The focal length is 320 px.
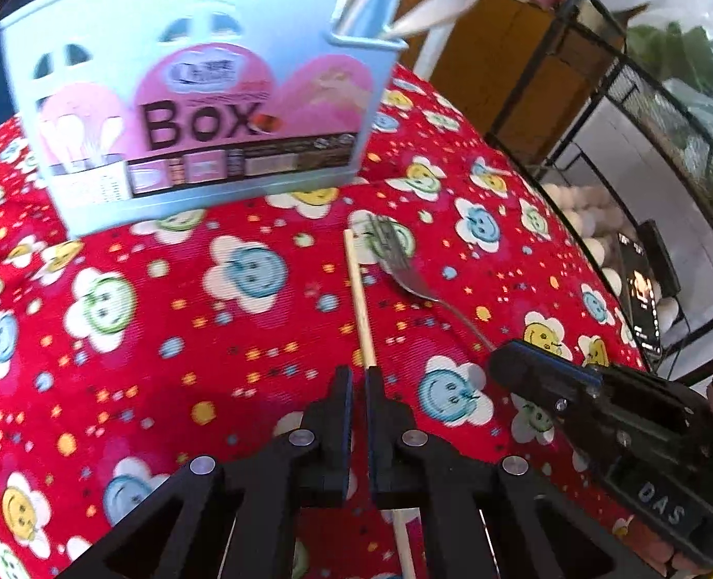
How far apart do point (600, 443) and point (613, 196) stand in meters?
0.540

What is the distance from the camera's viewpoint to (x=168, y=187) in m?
0.132

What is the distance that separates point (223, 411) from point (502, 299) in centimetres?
15.8

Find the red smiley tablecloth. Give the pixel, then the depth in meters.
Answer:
(134, 326), 0.113 meters

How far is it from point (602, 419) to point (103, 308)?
20.2 cm

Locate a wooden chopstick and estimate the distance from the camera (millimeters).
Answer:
(360, 299), 152 millimeters

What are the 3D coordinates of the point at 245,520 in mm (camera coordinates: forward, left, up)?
(49, 23, -46)

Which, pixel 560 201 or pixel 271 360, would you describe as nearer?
pixel 271 360

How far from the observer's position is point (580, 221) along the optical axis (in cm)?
32.6

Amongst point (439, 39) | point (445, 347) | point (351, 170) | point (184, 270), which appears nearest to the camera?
point (184, 270)

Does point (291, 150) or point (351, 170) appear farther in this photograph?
point (351, 170)

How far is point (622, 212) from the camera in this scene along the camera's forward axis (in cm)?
39.2

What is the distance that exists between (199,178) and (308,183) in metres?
0.062

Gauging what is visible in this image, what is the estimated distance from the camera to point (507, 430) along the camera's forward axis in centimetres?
13.4

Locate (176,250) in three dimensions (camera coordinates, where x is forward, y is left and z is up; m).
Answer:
(0.132, 0.084, 0.018)

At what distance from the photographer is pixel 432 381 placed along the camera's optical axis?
14.1 cm

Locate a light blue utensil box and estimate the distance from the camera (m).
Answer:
[196,91], 0.097 m

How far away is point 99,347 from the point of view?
0.341 ft

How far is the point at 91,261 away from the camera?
0.379ft

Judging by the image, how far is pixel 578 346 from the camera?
169 millimetres
